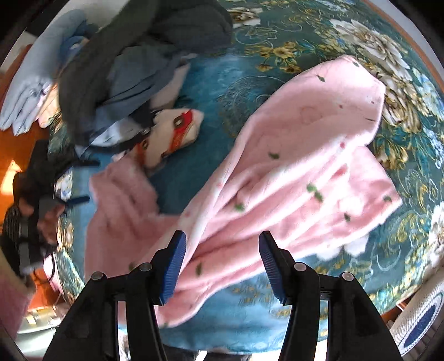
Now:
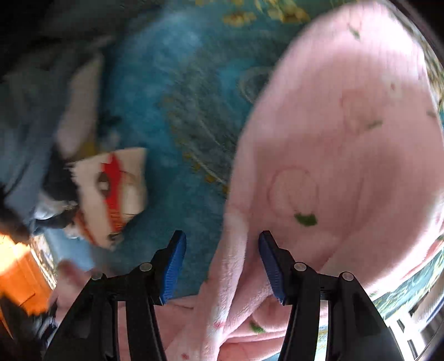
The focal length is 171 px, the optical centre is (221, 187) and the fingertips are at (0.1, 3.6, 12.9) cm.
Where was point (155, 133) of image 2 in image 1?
[210, 111]
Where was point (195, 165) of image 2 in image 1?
[226, 129]
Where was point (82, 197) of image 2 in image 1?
[155, 128]
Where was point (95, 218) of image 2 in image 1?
[159, 141]
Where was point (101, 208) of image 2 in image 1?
[170, 134]
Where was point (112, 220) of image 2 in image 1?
[172, 143]
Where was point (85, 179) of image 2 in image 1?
[165, 118]
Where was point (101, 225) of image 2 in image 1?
[162, 145]
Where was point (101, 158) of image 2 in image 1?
[180, 110]
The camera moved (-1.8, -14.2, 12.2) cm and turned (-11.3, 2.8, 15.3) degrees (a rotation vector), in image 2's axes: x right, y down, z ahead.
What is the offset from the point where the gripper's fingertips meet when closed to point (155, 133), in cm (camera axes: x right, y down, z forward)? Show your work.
Match in image 1: (210, 111)
Lens distortion: too large to triangulate
Depth: about 15.9 cm
Right of the camera: about -6.7 cm
Down from the camera: about -5.5 cm
From the fingertips = (right, down, depth) - fingertips = (-6.7, -5.5, 15.9) - (0.1, 3.6, 12.9) = (-6.8, -9.1, 3.0) cm
Between the fingers? no
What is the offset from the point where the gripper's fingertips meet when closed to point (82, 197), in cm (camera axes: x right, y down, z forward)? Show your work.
Match in image 1: (155, 128)
Lens distortion: too large to triangulate
Depth: about 14.4 cm
Right of the camera: about -15.6 cm
Down from the camera: about 1.1 cm
From the fingertips = (right, down, depth) - fingertips = (-15.6, 1.1, 14.4) - (0.1, 3.6, 12.9) = (-15.7, -2.5, 1.5) cm
Between the fingers? no
